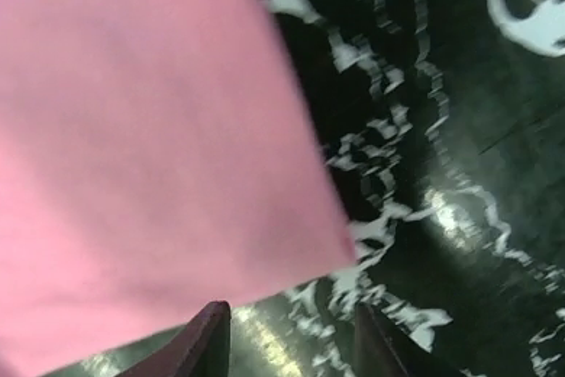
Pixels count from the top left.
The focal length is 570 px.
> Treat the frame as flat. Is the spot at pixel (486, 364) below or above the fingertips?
below
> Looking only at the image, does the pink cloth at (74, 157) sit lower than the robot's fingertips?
no
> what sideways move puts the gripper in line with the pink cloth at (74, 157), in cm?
6.2 centimetres to the left
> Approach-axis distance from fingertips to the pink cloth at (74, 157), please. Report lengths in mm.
43 millimetres
